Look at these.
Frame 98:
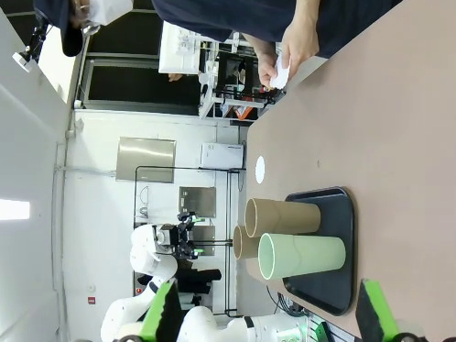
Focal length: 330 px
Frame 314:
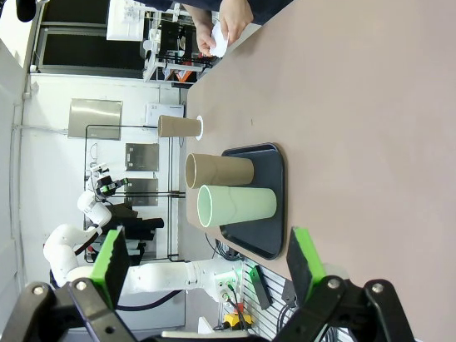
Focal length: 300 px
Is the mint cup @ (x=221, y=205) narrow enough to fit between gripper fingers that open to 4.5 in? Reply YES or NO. YES.
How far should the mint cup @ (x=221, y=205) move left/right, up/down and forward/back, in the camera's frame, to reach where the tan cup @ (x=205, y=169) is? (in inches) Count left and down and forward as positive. +1.1, -2.6, +4.0
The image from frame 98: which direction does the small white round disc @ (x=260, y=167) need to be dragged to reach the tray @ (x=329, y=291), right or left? right
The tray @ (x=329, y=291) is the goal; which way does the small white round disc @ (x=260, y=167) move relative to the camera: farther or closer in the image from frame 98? closer
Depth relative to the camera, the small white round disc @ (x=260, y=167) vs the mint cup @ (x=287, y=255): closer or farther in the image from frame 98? farther
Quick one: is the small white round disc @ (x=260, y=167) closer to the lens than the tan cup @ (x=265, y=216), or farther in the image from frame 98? farther
